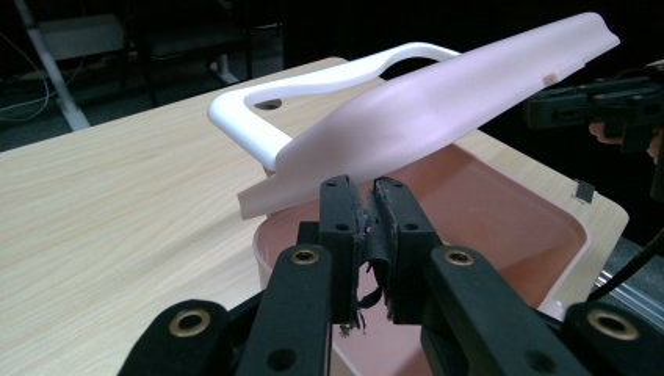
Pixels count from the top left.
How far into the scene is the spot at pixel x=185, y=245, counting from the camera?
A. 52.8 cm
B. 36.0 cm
B
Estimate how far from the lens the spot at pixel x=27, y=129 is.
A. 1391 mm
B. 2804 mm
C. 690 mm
A
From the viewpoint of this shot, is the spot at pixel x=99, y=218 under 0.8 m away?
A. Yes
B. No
A
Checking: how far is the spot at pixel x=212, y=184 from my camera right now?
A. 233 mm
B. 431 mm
B
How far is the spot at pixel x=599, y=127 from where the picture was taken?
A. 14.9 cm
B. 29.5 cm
B
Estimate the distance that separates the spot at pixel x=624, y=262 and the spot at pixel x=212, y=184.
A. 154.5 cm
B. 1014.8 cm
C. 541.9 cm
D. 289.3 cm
A
